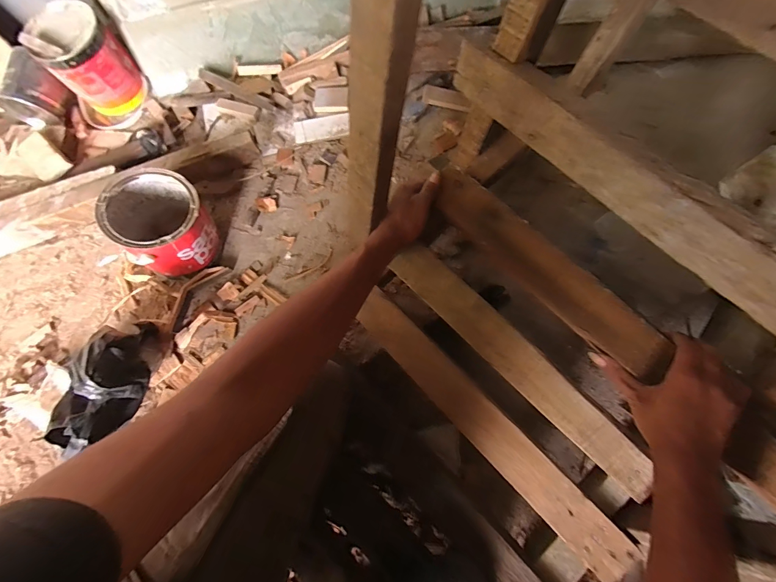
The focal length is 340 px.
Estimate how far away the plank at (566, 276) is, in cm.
43.5
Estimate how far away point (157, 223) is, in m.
0.554
